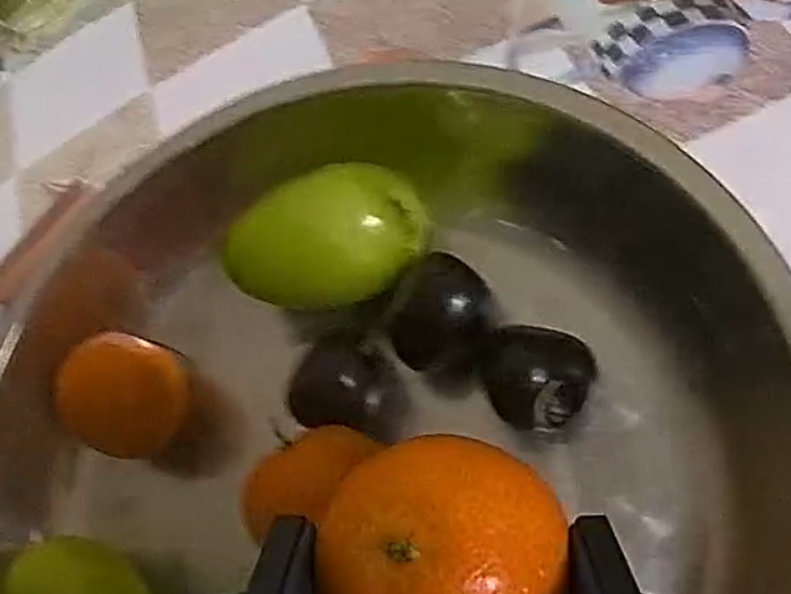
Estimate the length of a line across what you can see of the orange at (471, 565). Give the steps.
Real size ≈ 3.6 cm
Edge pixels: (318, 544), (564, 579)
Size in pixels = √((564 - 318)² + (579 - 544)²) = 248 px
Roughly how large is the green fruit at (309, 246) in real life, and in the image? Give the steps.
Real size ≈ 5.4 cm
Edge pixels: (232, 280), (419, 200)
Size in pixels = √((419 - 232)² + (280 - 200)²) = 203 px
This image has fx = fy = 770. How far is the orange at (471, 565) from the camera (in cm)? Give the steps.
Distance = focal length · real size / size in pixels = 770 · 3.6 / 248 = 11.2 cm
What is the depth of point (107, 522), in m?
0.209
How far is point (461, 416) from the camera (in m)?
0.195
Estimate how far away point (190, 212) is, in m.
0.217
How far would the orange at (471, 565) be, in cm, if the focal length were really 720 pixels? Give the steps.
Distance = focal length · real size / size in pixels = 720 · 3.6 / 248 = 10.5 cm
